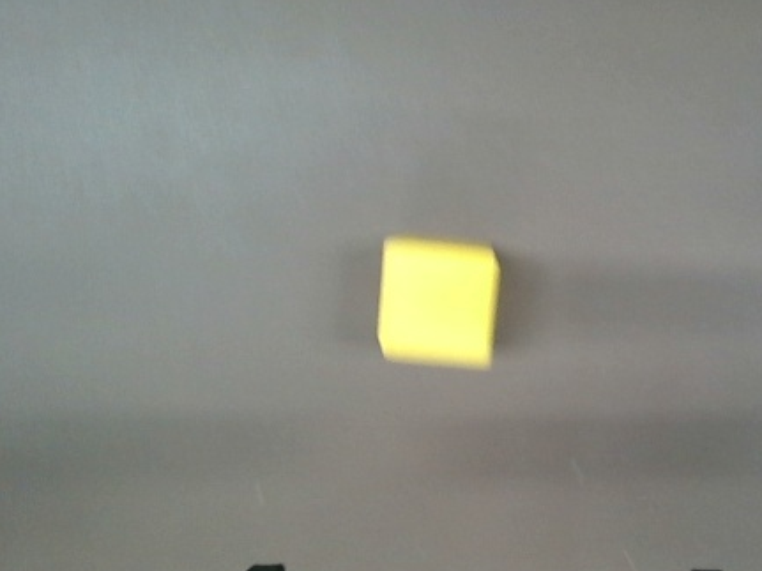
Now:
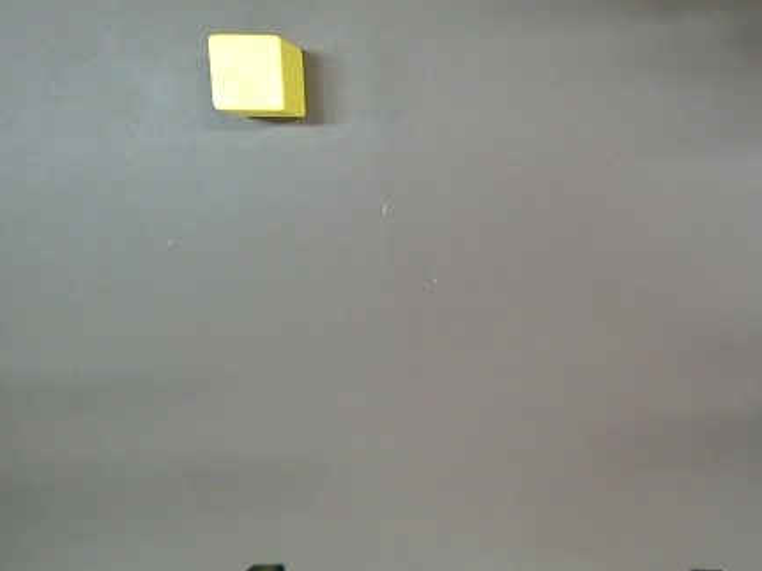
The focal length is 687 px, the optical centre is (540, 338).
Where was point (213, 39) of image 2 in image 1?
[389, 248]
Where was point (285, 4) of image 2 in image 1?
[468, 182]
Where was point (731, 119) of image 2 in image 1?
out of view
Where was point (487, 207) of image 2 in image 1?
[705, 476]
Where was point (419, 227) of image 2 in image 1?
[611, 496]
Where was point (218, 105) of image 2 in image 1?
[380, 351]
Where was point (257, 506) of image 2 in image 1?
out of view
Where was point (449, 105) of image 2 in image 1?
[679, 340]
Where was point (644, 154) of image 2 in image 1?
out of view
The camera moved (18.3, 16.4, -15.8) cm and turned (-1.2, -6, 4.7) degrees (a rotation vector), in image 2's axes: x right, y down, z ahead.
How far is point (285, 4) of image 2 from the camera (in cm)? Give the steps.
In image 1: (468, 182)
Lens distortion: small
Corrected for the turn = (468, 182) rotated by (1.2, 6, -4.7) degrees = (527, 171)
Shift in x = 527 - 285 = 242 px
Pixels from centre = 527 - 540 = -13 px
Depth = (focal length * move right - pixels from centre * move ahead) / shift = (687 * 18.3 - (-13) * (-15.8)) / 242 = (12572.1 - 205.4) / 242 = 12366.7 / 242 = 51.1 cm
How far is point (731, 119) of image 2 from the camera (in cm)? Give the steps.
In image 1: out of view, so can't triangulate
Depth by eye ~ 52.6 cm
